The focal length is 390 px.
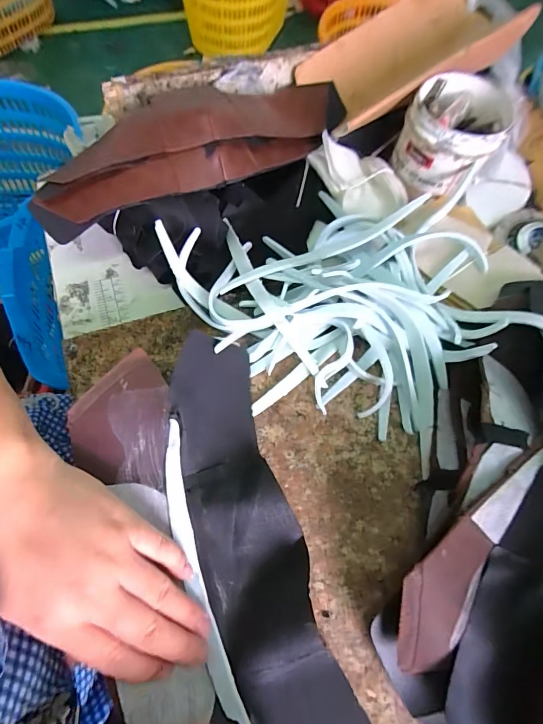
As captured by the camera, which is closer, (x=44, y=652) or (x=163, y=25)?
(x=44, y=652)

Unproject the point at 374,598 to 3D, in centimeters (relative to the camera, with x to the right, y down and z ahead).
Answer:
(6.9, 16.2, 26.9)

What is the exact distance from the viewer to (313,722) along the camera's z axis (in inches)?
9.51

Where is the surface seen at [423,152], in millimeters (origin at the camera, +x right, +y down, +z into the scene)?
(147, -203, 378)

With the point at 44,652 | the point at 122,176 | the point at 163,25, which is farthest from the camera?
the point at 163,25

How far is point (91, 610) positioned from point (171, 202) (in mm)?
304

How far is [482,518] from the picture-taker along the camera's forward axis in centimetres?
24.1

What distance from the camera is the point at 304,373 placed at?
1.061ft

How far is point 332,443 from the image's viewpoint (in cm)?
30.8

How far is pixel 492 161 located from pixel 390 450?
0.36 metres

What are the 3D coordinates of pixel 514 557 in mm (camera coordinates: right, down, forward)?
(150, 121, 248)

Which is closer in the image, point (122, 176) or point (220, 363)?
point (220, 363)

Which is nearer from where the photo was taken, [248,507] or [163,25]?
[248,507]

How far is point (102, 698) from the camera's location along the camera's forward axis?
1.000ft

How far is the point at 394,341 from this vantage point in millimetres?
317

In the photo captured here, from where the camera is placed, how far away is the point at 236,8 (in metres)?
1.38

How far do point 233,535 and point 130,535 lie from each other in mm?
72

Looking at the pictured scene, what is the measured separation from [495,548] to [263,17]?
1.90 meters

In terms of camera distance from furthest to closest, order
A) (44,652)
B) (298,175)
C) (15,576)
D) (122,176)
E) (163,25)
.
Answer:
1. (163,25)
2. (298,175)
3. (122,176)
4. (44,652)
5. (15,576)

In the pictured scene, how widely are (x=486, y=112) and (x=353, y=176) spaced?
145mm

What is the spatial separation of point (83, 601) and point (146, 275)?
0.28 metres

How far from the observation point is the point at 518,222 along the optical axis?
1.377 ft

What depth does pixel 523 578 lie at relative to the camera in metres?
0.25
